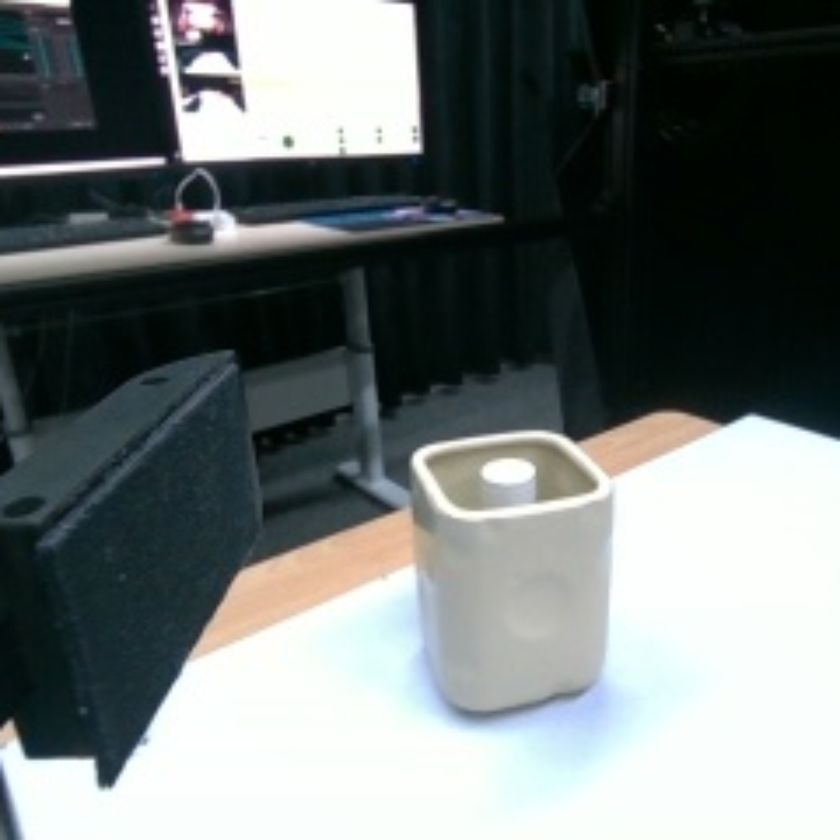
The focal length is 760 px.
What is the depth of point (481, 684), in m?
0.340
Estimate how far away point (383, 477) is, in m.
1.991
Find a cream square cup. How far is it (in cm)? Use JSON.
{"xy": [509, 561], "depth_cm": 31.8}
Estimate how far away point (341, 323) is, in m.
2.303
